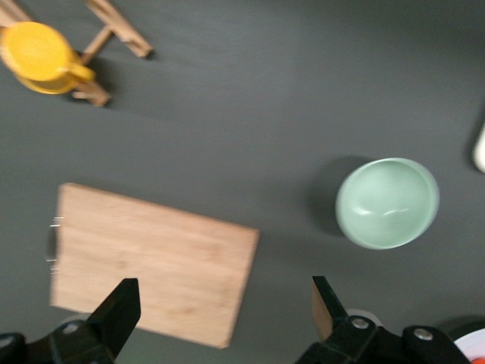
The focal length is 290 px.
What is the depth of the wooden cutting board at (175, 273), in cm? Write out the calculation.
Actual size ≈ 33.7 cm
Edge pixels: (57, 243), (243, 290)
Apparent size = √((243 - 57)² + (290 - 243)²) = 192 px
Distance from the camera = focal length · actual size / apparent size = 290 · 33.7 / 192 = 50.9 cm
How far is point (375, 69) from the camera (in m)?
0.426
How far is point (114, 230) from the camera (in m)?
0.498
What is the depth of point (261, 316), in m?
0.533
